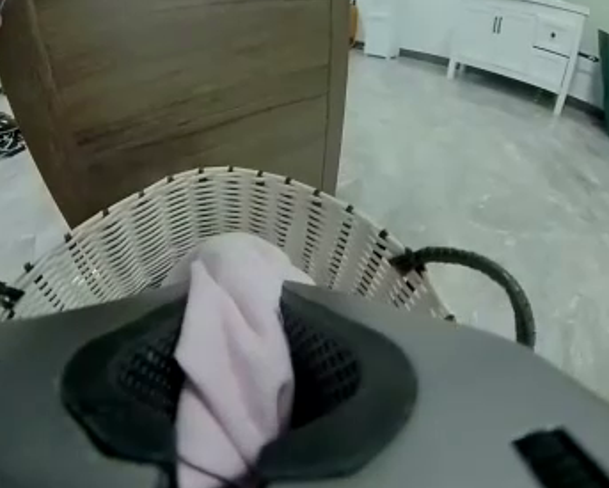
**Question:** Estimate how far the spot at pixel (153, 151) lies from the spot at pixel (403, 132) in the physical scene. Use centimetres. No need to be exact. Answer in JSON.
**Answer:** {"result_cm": 130}

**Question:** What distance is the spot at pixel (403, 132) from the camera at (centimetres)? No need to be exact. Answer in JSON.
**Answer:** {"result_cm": 127}

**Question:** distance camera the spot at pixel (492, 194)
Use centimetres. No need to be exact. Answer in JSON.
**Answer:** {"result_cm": 96}

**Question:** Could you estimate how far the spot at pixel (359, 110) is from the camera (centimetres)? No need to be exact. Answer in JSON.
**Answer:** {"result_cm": 143}

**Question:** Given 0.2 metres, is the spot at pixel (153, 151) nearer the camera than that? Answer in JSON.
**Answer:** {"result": false}

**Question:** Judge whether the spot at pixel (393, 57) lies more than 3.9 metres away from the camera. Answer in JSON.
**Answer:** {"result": false}

